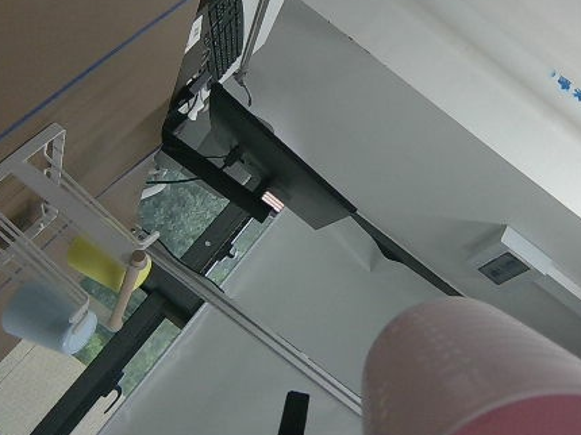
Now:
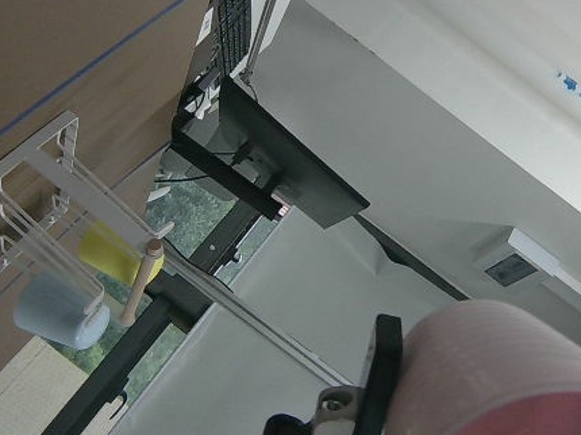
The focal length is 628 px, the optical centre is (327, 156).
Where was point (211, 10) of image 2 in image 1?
[200, 17]
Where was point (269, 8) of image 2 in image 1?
[262, 10]
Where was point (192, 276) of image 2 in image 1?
[184, 276]
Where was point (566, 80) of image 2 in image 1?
[560, 80]
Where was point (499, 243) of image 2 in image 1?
[492, 242]
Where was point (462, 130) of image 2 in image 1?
[456, 129]
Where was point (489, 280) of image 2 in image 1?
[482, 278]
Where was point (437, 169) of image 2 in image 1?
[431, 168]
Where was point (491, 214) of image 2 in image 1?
[484, 212]
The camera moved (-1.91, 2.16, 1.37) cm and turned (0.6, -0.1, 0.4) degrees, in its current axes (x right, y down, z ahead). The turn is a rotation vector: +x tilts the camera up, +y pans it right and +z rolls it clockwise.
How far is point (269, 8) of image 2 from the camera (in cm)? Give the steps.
In image 1: (262, 10)
Lens distortion: small
Without the rotation = (262, 10) rotated by (-0.6, 0.1, -0.4) degrees = (262, 17)
Parallax in y = 17 - 8 = 9 px, too small to triangulate
Depth ≈ 152.0 cm
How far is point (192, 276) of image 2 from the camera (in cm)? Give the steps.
In image 1: (184, 276)
Lens distortion: small
Without the rotation = (184, 276) rotated by (-0.6, 0.1, -0.4) degrees = (186, 284)
Parallax in y = 284 - 276 = 8 px, too small to triangulate
Depth ≈ 136.9 cm
